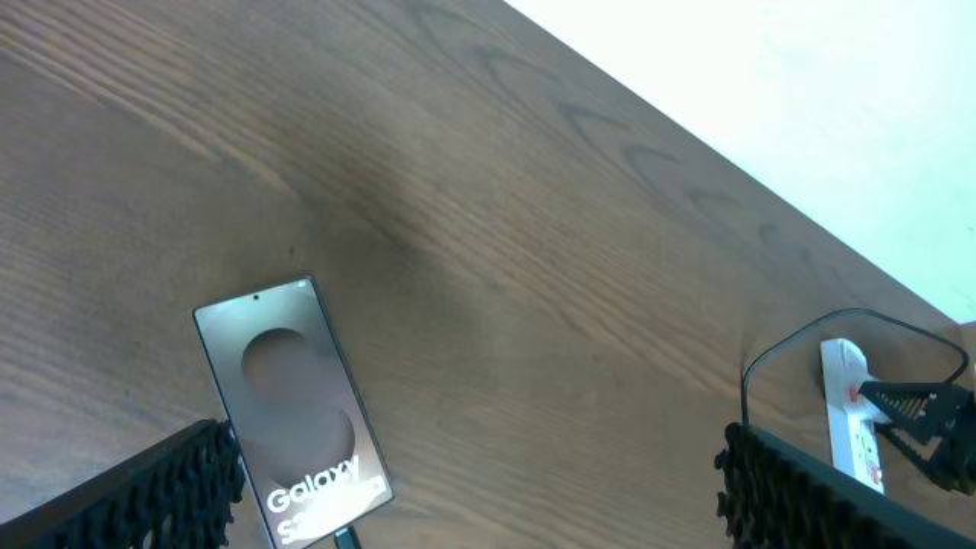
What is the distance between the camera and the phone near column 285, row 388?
About 31.7 cm
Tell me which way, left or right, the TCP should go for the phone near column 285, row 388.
Left
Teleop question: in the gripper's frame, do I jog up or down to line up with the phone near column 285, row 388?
Down
